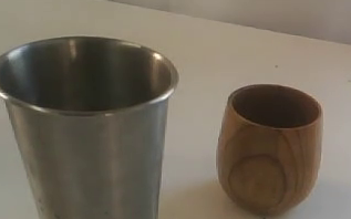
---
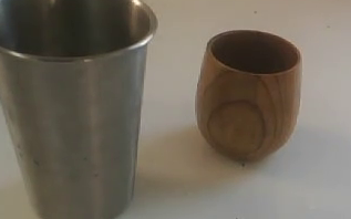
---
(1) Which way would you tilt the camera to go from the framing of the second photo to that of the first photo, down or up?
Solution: up
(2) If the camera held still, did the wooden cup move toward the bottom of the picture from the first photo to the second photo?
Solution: no
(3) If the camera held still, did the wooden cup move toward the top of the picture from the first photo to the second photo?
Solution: yes
